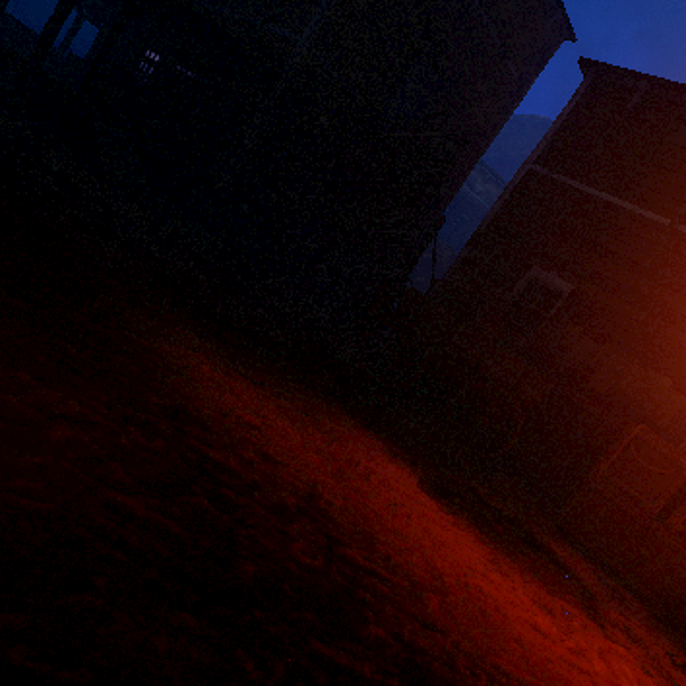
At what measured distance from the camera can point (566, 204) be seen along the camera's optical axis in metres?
12.4

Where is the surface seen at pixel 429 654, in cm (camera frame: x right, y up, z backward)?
(41, -150, -286)

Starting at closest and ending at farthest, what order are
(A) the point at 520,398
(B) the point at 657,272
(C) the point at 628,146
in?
(A) the point at 520,398 → (B) the point at 657,272 → (C) the point at 628,146

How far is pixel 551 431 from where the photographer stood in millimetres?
11086

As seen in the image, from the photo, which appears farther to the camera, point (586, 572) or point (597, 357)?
point (597, 357)

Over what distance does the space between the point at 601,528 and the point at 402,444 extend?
3.30m

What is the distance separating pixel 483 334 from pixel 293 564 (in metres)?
7.73

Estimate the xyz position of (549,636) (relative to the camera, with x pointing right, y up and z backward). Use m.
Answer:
(1.43, -2.07, -4.23)

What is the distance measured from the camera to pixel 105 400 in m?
3.14

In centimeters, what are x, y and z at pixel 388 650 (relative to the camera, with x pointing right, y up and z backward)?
(20, -137, -264)

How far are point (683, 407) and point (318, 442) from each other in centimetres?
769

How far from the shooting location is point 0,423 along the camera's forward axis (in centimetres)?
232

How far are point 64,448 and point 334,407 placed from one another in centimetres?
425

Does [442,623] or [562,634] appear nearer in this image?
[442,623]

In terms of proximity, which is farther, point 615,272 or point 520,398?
point 615,272

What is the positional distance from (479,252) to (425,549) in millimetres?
9757

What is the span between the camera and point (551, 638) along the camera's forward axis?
4219mm

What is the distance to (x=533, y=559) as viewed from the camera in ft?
20.0

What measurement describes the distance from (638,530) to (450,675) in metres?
6.33

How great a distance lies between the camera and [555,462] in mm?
11092

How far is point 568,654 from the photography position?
13.4 feet

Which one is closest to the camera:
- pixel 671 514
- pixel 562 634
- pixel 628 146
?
pixel 562 634

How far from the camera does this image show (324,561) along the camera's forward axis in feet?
10.0
